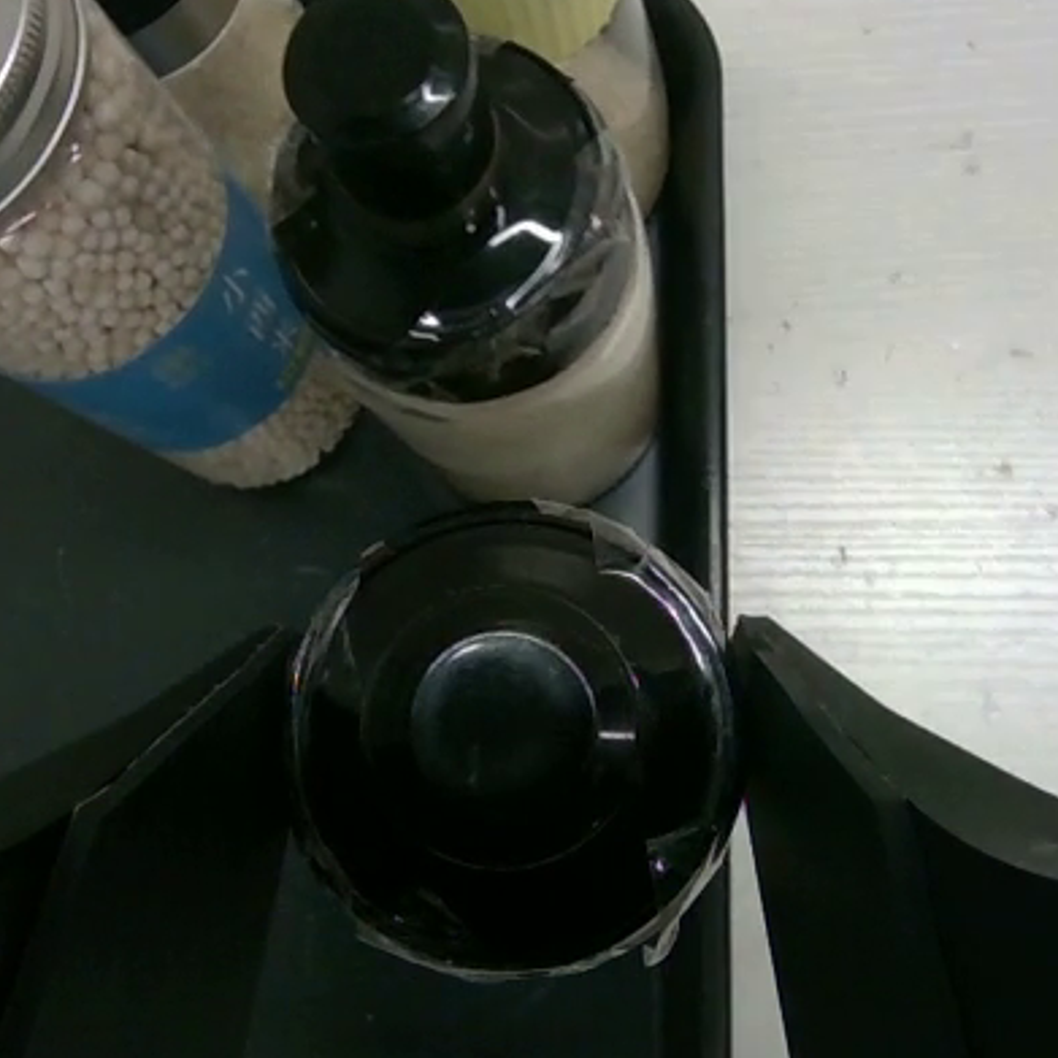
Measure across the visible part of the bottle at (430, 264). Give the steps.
True size ≈ 5.3 cm
Edge pixels: (322, 335), (613, 147)
Apparent size = √((613 - 322)² + (335 - 147)²) = 346 px
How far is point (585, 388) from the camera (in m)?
0.190
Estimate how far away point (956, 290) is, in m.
0.265
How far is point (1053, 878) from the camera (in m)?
0.059
